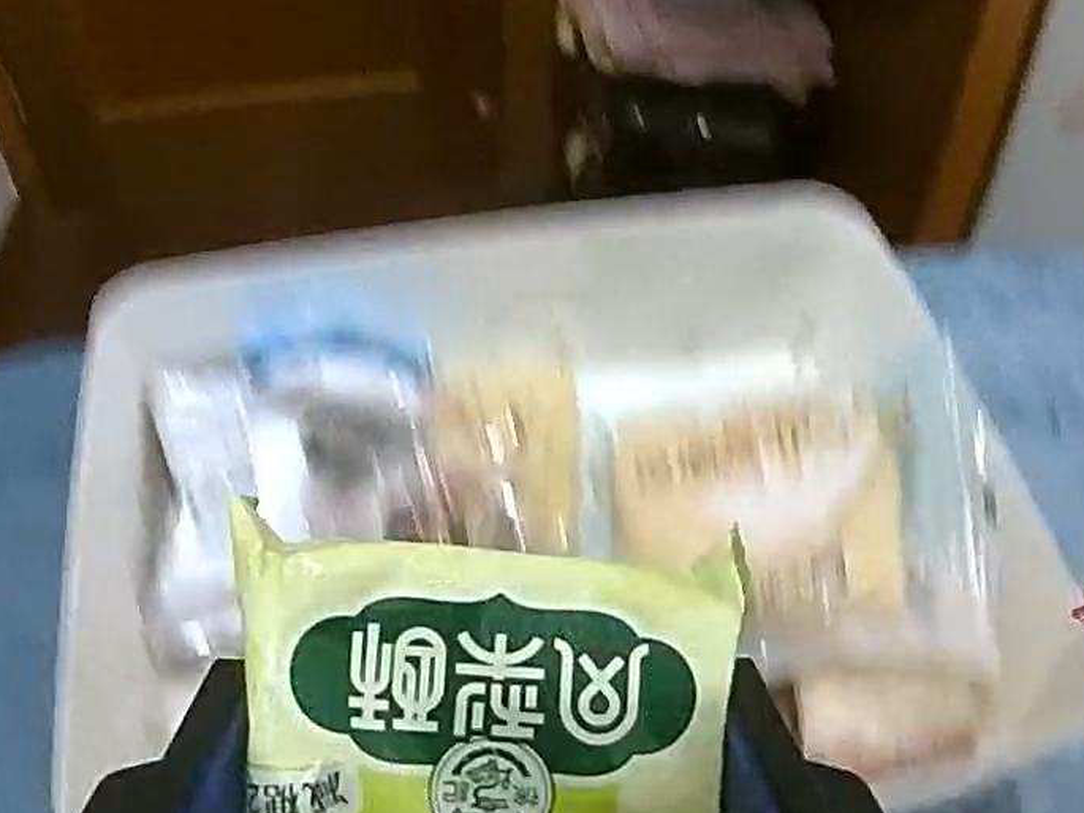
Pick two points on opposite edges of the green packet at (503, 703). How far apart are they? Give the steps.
Real size ≈ 5.1 cm
Opposite edges: (246, 686), (723, 718)
Size in the image = sqrt((723 - 246)^2 + (718 - 686)^2) = 478 px
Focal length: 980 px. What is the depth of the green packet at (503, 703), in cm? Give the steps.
Depth = focal length * real size / size in the image = 980 * 5.1 / 478 = 10.5 cm
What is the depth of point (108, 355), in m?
0.393
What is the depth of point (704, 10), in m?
1.070
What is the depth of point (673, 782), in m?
0.097
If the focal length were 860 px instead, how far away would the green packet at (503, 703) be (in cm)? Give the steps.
Depth = focal length * real size / size in the image = 860 * 5.1 / 478 = 9.2 cm
